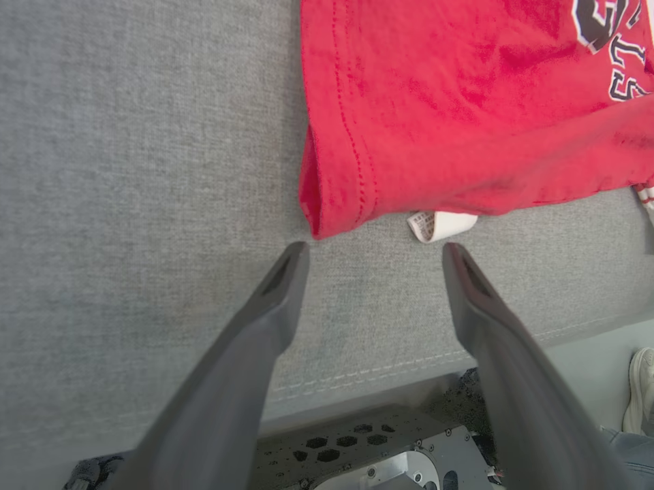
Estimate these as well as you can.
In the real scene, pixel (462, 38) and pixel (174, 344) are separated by 17.6 centimetres, point to point.
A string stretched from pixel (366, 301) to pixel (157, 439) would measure 9.8 centimetres.
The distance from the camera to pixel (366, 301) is 14.4 centimetres.
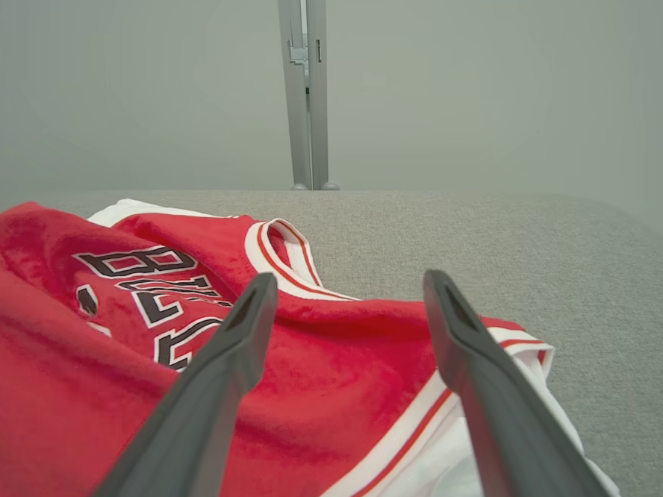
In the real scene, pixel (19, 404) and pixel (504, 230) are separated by 38.5 centimetres, point to point.
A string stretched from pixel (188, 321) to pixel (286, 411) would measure 8.5 centimetres.
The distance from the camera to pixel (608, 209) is 42.0 centimetres.
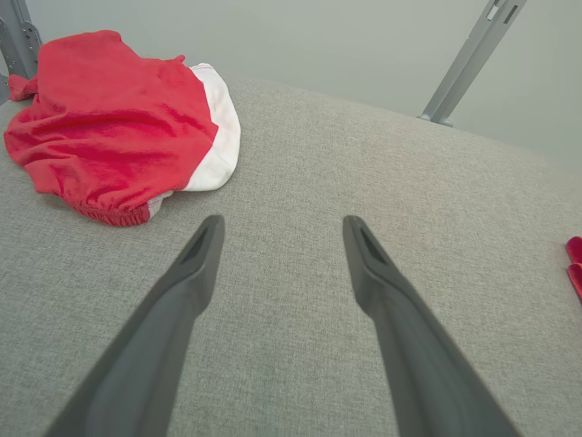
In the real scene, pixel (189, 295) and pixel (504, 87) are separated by 86.7 centimetres, point to point.
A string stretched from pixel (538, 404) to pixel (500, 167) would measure 27.5 centimetres.
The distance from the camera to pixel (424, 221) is 27.0 centimetres.
